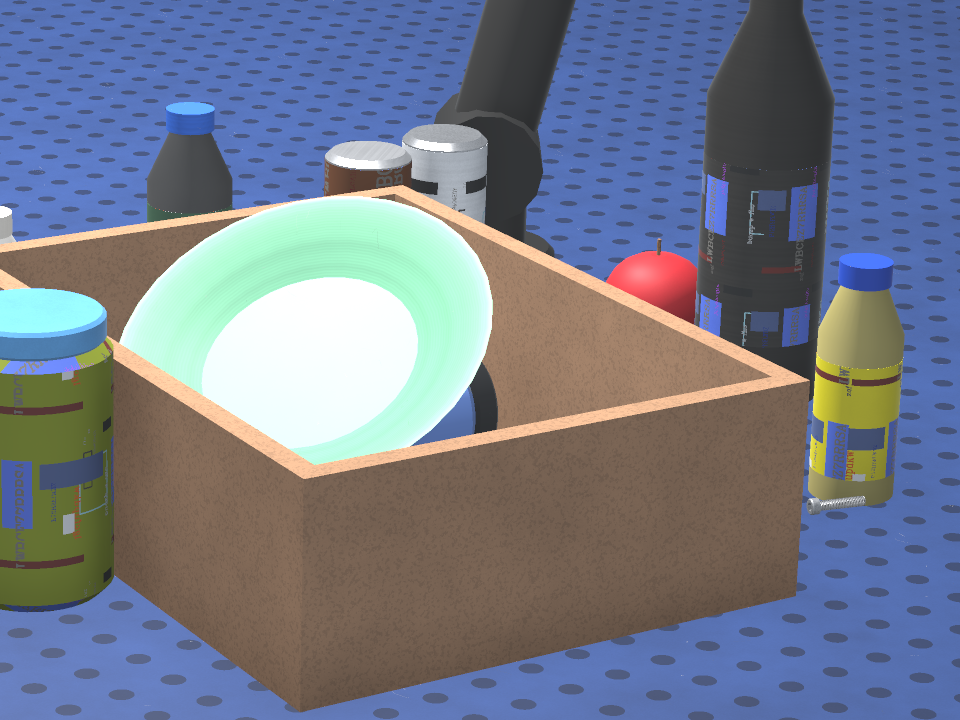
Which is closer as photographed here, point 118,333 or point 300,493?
point 300,493

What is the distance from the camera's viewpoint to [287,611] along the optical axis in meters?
1.687

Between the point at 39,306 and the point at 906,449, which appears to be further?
the point at 906,449

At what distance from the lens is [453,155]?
7.097 ft

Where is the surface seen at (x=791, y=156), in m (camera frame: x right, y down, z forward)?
(0.183, -0.120, 2.069)

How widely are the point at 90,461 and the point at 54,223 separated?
68.1cm

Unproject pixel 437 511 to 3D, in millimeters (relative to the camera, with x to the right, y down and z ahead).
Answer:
(-21, 73, 1702)

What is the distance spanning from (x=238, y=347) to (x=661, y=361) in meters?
0.239

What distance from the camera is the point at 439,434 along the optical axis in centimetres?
195.9

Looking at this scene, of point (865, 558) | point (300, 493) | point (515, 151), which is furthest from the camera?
point (515, 151)

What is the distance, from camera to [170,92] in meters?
2.780

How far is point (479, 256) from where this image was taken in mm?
2036

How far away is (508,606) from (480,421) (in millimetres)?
248

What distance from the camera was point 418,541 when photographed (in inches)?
66.96

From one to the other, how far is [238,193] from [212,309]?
0.558m

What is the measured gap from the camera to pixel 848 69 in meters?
2.919

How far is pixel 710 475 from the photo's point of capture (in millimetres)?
1791
